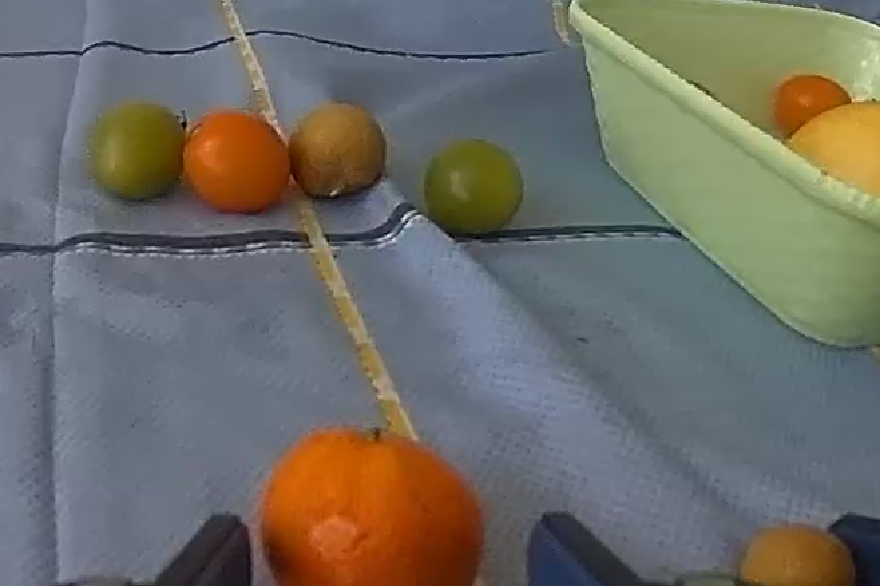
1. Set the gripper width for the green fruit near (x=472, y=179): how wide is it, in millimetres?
~28 millimetres
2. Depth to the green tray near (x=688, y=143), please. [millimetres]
~283 millimetres
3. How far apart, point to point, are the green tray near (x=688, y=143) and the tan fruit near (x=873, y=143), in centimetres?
~5.5 centimetres
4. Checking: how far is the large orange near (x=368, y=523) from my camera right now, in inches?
~5.8 inches
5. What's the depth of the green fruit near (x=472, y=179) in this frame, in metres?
~0.280 metres
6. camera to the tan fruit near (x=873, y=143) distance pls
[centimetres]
~25.7 centimetres
